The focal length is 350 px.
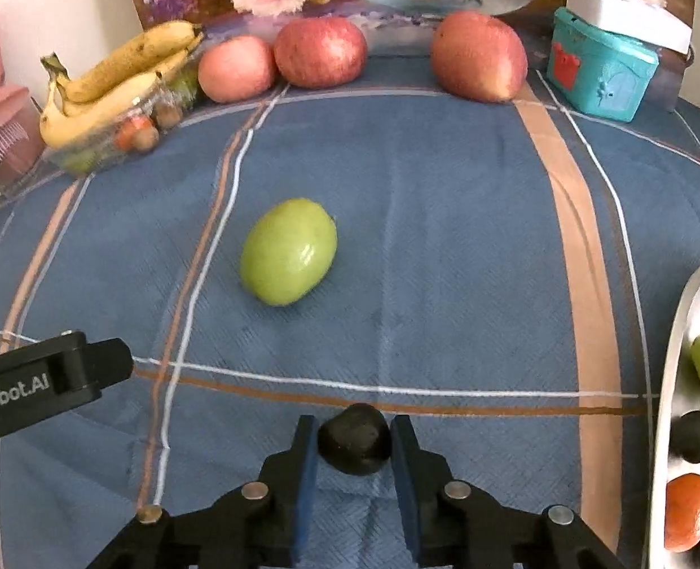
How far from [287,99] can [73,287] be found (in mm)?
223

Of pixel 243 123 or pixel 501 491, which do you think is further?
pixel 243 123

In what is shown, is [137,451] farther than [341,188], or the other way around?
[341,188]

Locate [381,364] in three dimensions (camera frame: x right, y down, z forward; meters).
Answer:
(0.013, 0.033, 0.141)

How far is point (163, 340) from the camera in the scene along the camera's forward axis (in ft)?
0.537

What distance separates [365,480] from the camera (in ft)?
0.389

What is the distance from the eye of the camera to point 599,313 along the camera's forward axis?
135mm

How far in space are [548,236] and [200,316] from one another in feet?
0.602

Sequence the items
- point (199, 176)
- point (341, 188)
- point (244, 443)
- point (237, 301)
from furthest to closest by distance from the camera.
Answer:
point (199, 176), point (341, 188), point (237, 301), point (244, 443)

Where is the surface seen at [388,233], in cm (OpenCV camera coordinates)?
(1.9, -2.5, 17.1)

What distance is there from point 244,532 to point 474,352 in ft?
0.370

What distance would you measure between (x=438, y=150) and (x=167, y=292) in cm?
17.8

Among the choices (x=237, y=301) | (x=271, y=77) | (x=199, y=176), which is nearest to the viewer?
(x=237, y=301)

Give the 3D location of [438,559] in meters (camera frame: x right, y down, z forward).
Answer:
(0.020, 0.059, 0.056)

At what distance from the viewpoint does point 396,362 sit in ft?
0.461

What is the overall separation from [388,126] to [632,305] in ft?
0.597

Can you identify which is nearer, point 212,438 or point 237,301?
point 212,438

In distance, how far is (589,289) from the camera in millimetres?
141

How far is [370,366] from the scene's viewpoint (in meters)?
0.142

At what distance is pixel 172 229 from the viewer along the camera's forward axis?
202mm

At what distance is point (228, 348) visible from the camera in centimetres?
15.5

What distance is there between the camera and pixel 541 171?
0.178 metres

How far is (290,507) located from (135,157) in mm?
321
